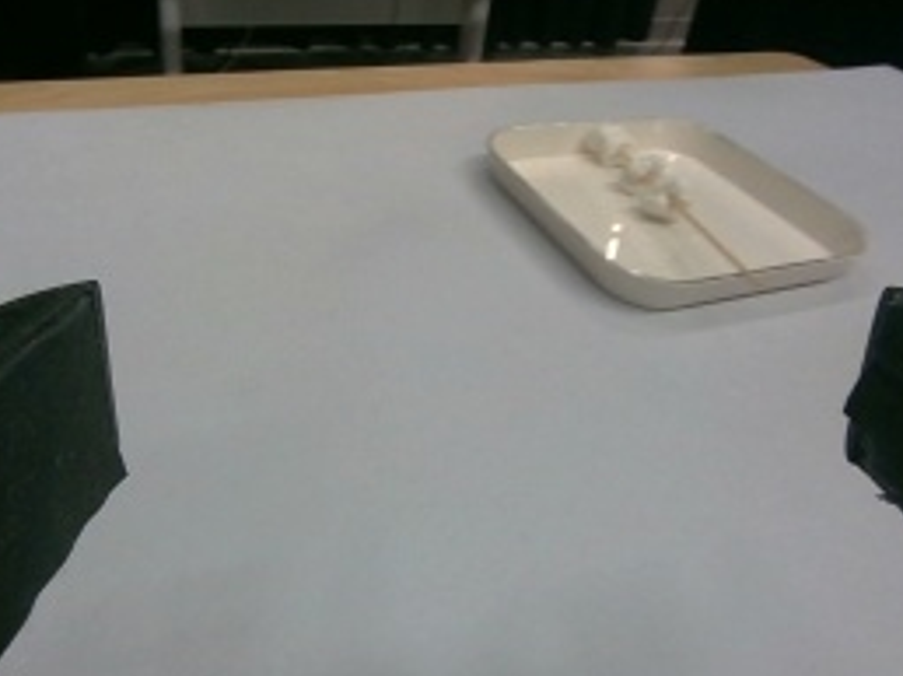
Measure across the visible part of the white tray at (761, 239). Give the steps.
Physical size: about 16.2 cm
Edges: (533, 213), (848, 213)
Size in the image = 848 - 533 = 315 px
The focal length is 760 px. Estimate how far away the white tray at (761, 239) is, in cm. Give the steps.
Distance from the camera = focal length * physical size / size in the image = 760 * 16.2 / 315 = 39.1 cm
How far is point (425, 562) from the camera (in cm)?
20.9
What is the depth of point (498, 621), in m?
0.197
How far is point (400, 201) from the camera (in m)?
0.375
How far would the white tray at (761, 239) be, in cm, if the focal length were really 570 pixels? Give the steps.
Distance from the camera = focal length * physical size / size in the image = 570 * 16.2 / 315 = 29.3 cm
